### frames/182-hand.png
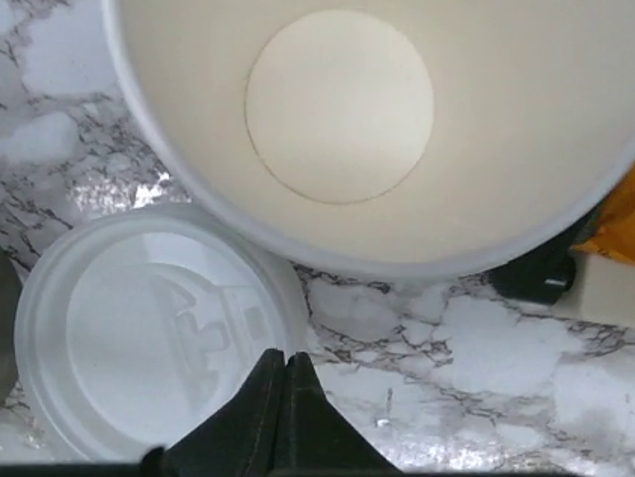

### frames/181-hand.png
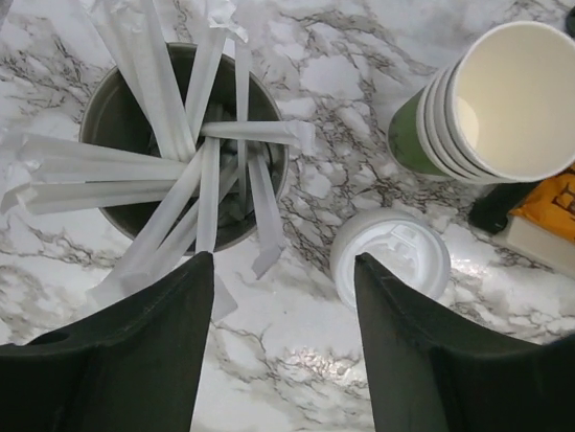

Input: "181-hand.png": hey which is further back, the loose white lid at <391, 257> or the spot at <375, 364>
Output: the loose white lid at <391, 257>
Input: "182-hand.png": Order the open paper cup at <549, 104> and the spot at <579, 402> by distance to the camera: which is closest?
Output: the open paper cup at <549, 104>
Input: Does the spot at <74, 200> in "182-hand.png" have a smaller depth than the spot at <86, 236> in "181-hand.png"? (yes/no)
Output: yes
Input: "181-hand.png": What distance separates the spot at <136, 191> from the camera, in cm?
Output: ~21.5 cm
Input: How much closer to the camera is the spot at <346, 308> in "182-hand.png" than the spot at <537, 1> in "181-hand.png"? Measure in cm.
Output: 13.3 cm
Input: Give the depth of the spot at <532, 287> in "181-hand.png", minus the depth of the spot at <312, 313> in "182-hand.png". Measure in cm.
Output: 15.2 cm
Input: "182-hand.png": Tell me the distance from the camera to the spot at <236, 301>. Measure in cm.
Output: ~19.0 cm
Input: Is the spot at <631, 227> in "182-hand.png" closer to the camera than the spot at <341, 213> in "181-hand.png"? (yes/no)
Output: yes
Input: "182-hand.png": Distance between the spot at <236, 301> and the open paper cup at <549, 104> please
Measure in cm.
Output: ~11.2 cm
